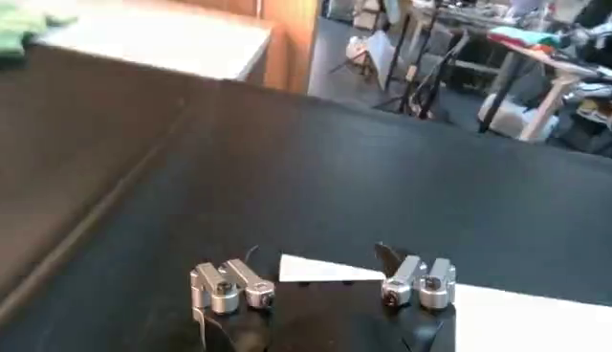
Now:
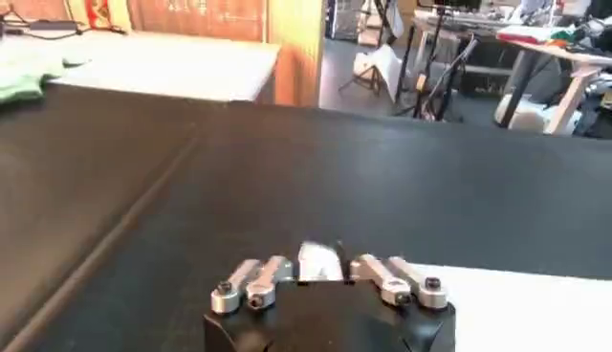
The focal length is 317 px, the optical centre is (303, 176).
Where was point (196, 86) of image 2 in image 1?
[187, 60]
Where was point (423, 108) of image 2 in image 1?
[410, 99]
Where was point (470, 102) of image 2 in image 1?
[457, 97]
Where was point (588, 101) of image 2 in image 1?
[565, 108]
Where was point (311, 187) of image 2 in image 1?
[298, 177]
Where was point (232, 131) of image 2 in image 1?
[223, 113]
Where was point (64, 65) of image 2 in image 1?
[47, 23]
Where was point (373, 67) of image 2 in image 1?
[366, 52]
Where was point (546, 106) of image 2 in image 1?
[526, 109]
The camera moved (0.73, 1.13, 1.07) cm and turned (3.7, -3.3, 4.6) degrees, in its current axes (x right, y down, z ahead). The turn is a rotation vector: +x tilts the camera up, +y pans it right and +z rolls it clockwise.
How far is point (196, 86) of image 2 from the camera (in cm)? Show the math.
Match in image 1: (187, 60)
Lens distortion: small
With the camera's turn undone = (187, 60) rotated by (-3.7, 3.3, -4.6) degrees = (202, 93)
Shift in y = 93 − 86 = 7 px, too small to triangulate
Depth ≈ 63.1 cm
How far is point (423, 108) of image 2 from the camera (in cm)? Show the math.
Match in image 1: (410, 99)
Lens distortion: small
With the camera's turn undone = (410, 99) rotated by (-3.7, 3.3, -4.6) degrees = (423, 110)
Shift in y = 110 − 108 = 2 px, too small to triangulate
Depth ≈ 250.5 cm
